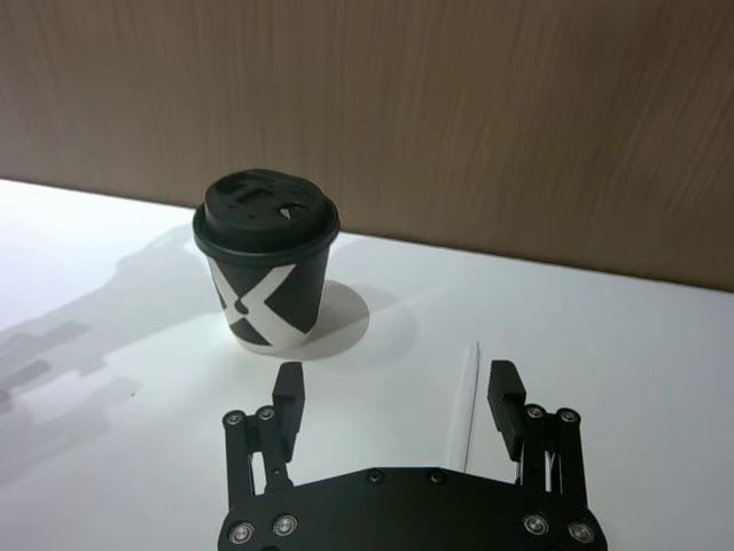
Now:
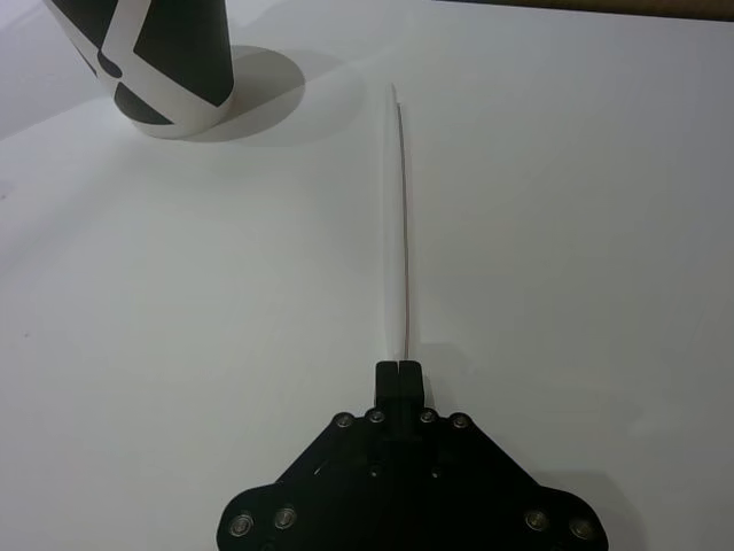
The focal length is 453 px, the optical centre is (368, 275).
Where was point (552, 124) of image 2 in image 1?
[567, 365]
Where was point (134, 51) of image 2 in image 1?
[264, 301]
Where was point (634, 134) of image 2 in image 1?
[634, 378]
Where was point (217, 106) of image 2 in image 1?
[305, 333]
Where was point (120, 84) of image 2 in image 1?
[244, 319]
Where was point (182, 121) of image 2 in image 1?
[278, 343]
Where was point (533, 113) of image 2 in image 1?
[551, 354]
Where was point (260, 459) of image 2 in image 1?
out of view
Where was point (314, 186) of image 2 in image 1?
[380, 407]
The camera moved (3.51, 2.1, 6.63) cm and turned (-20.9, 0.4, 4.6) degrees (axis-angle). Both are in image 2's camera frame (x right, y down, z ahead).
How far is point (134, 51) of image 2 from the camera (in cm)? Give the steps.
In image 1: (264, 301)
Lens distortion: small
Without the rotation = (264, 301) rotated by (20.9, -0.4, -4.6) degrees = (252, 140)
Shift in x = 252 - 134 = 118 px
Pixels from centre = 252 - 368 = -116 px
Depth = (focal length × move right - pixels from centre × move ahead) / shift = (453 × 3.51 - (-116) × 6.63) / 118 = (1590.03 - (-769.08)) / 118 = 2359.11 / 118 = 20.0 cm
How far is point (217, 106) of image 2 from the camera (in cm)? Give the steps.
In image 1: (305, 333)
Lens distortion: small
Without the rotation = (305, 333) rotated by (20.9, -0.4, -4.6) degrees = (299, 171)
Shift in x = 299 - 217 = 82 px
Pixels from centre = 299 - 368 = -69 px
Depth = (focal length × move right - pixels from centre × move ahead) / shift = (453 × 3.51 - (-69) × 6.63) / 82 = (1590.03 - (-457.47)) / 82 = 2047.5 / 82 = 25.0 cm
